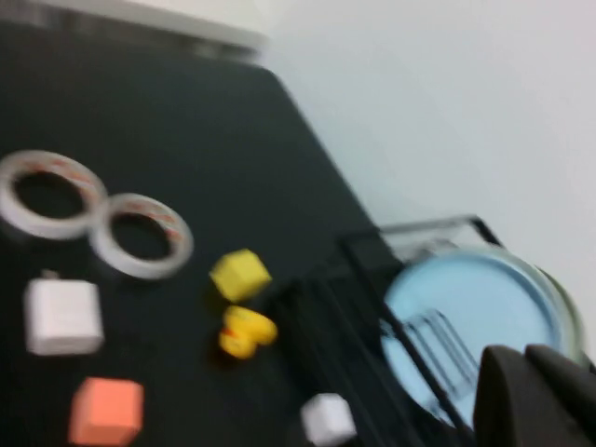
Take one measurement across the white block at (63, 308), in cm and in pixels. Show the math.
Physical size: about 5.8 cm
Opposite edges: (63, 279), (63, 355)
Apparent size = 355 - 279 = 76 px
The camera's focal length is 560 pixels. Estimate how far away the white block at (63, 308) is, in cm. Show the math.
Distance = focal length * physical size / apparent size = 560 * 5.8 / 76 = 42.7 cm
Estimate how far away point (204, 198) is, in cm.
63.7
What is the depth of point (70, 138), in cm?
57.8
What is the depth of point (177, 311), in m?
0.53
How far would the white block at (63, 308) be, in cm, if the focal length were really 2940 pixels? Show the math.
Distance = focal length * physical size / apparent size = 2940 * 5.8 / 76 = 224.4 cm
